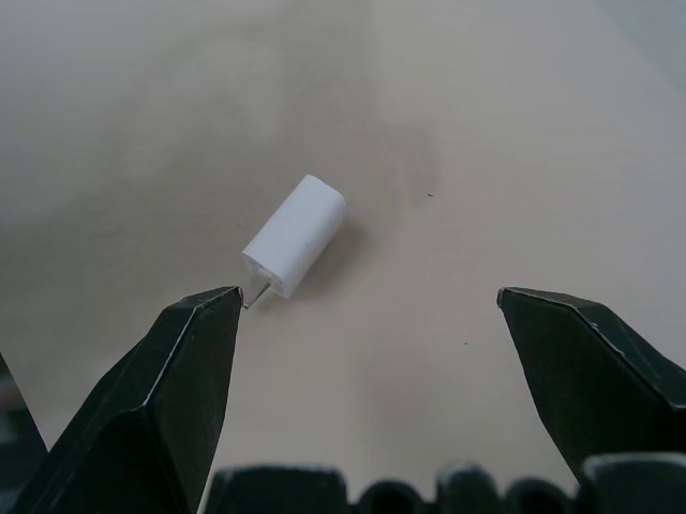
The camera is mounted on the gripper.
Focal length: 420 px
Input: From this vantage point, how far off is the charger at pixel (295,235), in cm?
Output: About 18.1 centimeters.
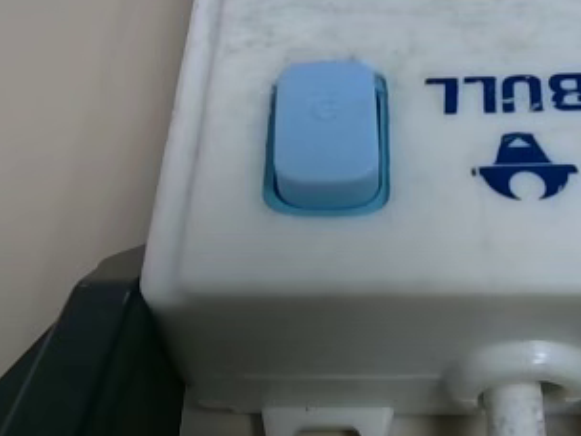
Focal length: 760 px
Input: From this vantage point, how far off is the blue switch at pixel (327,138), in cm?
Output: About 7.6 centimeters.
